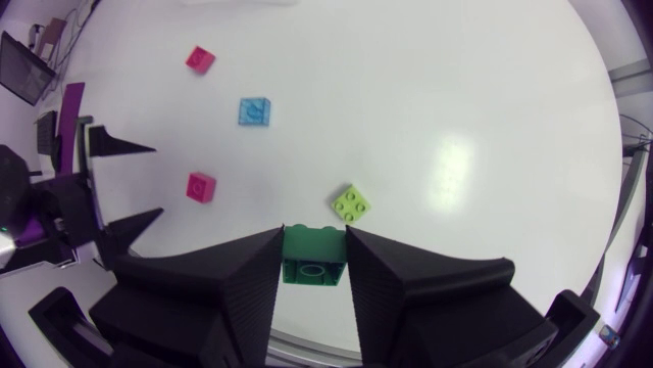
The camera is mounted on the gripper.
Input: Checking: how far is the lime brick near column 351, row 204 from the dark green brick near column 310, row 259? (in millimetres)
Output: around 146 mm
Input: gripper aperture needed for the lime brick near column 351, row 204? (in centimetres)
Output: around 3.3 cm
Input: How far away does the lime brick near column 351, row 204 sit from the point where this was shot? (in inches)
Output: around 9.5 in
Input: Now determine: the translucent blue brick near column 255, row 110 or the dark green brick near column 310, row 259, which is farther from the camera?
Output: the translucent blue brick
